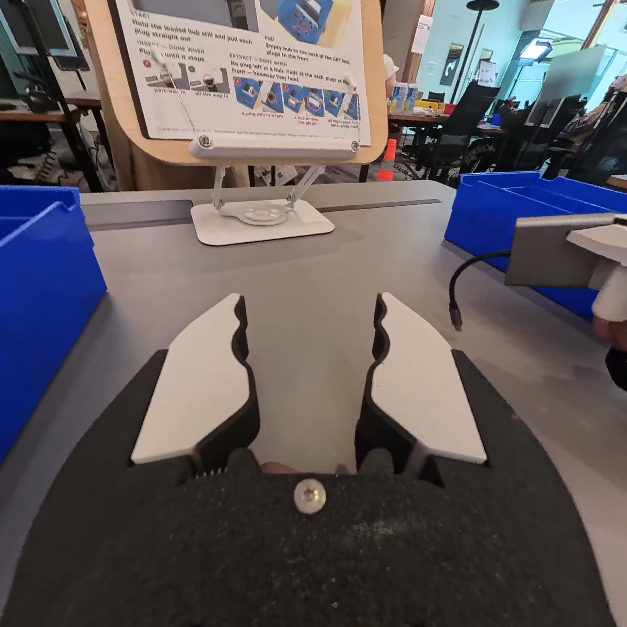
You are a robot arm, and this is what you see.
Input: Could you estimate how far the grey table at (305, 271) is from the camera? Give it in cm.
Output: 35.2
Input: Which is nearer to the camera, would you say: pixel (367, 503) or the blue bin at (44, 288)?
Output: pixel (367, 503)
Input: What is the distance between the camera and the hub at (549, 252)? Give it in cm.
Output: 19.8
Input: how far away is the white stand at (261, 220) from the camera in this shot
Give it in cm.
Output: 44.3
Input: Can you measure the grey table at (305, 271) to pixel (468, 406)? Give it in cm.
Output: 29.7
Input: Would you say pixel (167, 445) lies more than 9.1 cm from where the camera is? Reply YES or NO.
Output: NO
